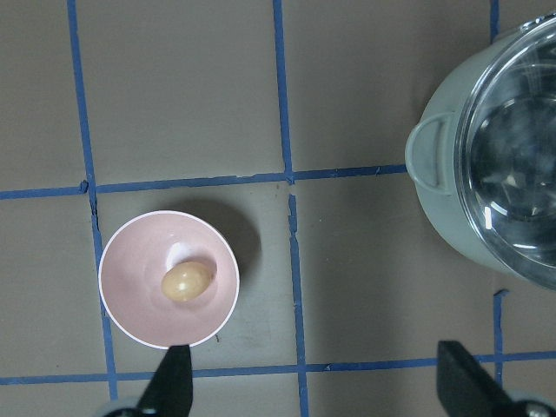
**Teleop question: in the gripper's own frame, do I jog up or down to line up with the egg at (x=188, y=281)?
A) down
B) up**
A) down

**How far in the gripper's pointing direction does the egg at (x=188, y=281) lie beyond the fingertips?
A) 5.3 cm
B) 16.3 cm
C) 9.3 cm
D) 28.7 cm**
D) 28.7 cm

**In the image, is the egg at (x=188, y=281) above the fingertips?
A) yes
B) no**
A) yes

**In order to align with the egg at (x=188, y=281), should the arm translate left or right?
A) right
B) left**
B) left

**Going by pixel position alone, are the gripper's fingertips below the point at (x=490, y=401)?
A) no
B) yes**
A) no

